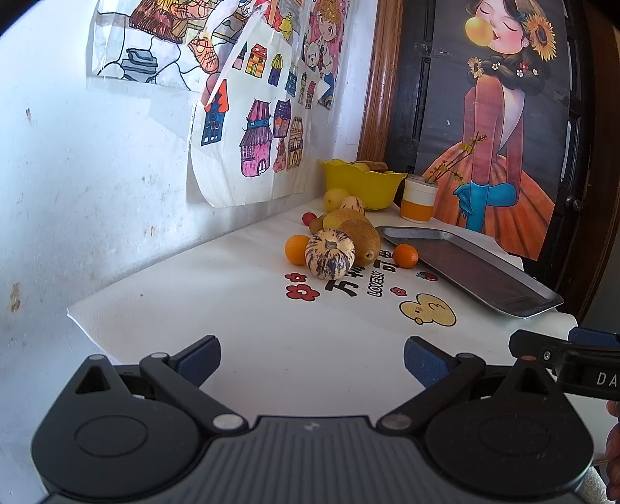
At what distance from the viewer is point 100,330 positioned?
0.151m

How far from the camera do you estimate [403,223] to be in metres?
0.622

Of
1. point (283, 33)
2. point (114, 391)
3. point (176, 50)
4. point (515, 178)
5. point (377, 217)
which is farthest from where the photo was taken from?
point (515, 178)

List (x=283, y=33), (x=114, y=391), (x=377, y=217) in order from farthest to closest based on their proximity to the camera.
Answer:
(x=377, y=217) → (x=283, y=33) → (x=114, y=391)

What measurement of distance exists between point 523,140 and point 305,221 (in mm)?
929

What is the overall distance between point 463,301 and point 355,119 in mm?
645

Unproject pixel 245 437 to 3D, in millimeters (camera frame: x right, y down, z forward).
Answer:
(-14, 36, 53)

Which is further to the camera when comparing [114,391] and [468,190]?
[468,190]

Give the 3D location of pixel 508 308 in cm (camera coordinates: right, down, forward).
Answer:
(24.6, 5.0, 29.5)

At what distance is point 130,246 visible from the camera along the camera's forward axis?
228mm

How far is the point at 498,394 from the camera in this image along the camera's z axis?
6.2 centimetres

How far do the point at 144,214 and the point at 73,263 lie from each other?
0.283 feet

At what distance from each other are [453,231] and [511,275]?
27.0 cm

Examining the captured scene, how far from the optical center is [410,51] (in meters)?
0.775

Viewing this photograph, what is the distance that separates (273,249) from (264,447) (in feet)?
1.030

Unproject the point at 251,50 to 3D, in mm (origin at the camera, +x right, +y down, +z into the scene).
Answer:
(-78, -278, 282)

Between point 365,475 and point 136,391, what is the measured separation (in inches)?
3.04

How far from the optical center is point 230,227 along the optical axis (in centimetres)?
38.7

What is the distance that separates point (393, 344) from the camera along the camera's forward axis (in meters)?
0.212

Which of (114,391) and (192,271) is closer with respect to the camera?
(114,391)

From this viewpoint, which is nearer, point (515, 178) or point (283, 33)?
point (283, 33)

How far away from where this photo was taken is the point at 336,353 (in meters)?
0.194

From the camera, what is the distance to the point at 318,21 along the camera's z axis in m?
0.424
